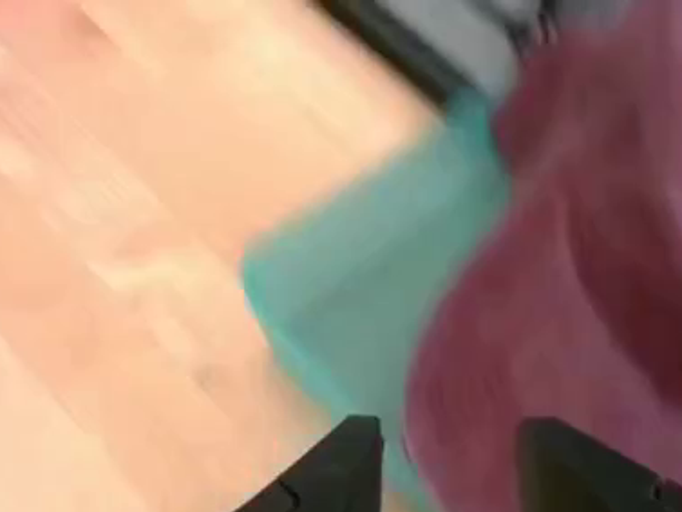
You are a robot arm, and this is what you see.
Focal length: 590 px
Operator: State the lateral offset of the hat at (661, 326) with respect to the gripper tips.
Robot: 9.2 cm right
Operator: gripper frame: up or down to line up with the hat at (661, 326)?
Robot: down
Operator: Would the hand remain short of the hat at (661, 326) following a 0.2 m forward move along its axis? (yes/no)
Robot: no
